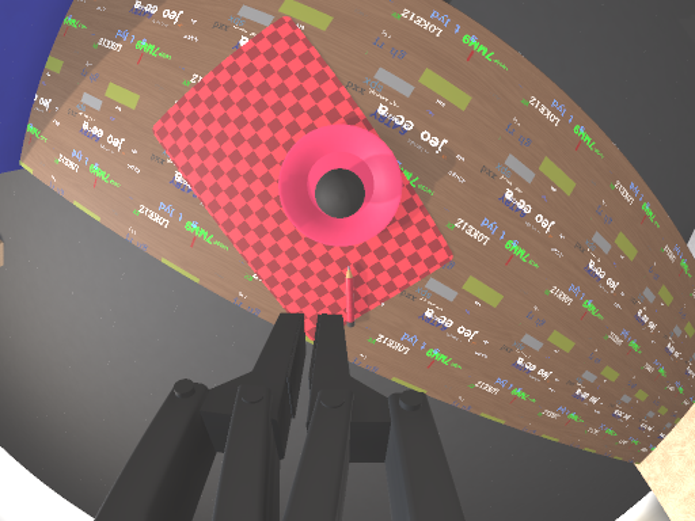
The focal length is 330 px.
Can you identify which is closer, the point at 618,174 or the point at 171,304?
the point at 618,174

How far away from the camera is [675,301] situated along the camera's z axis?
453mm

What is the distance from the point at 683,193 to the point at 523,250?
1.498 m

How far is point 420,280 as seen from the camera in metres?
0.443

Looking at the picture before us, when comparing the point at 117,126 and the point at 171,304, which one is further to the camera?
the point at 171,304

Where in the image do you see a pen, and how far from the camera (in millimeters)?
(349, 297), 440 millimeters

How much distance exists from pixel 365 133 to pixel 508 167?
191mm

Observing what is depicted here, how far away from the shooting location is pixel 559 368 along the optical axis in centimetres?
49.7

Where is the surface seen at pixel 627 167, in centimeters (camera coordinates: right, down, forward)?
(43.4, -14.4, 37.7)

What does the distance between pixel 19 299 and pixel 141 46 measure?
189.6cm

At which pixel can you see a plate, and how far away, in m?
(348, 155), 0.386 m

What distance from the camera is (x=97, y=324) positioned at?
1.264 meters

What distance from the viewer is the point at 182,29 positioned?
332mm

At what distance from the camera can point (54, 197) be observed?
1.061m

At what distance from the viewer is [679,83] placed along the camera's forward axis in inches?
32.47

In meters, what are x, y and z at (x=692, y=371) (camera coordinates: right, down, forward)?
(0.941, 0.301, 0.524)

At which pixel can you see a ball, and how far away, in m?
(340, 193), 0.345 m

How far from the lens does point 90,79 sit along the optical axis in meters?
0.346

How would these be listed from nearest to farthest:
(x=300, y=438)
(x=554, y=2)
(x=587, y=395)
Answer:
(x=587, y=395)
(x=554, y=2)
(x=300, y=438)

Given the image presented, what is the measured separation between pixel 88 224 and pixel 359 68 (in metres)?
1.326
